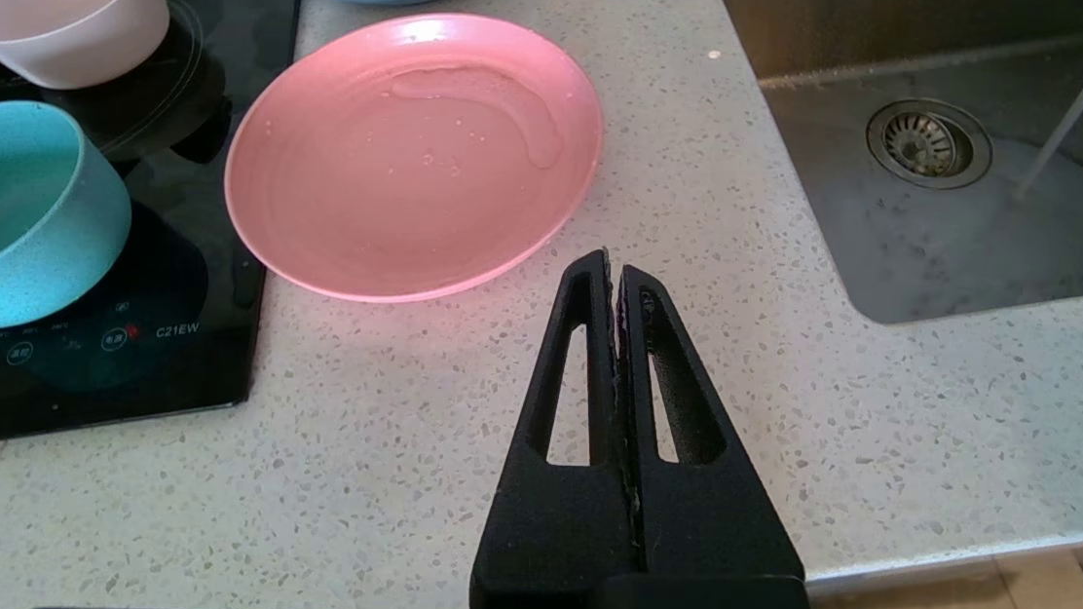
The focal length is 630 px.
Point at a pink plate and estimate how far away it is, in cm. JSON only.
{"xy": [413, 153], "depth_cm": 37.0}
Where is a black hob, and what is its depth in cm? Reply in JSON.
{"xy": [67, 372], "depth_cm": 31.1}
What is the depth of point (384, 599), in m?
0.252
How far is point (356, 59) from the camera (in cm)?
39.9
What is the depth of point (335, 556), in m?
0.262
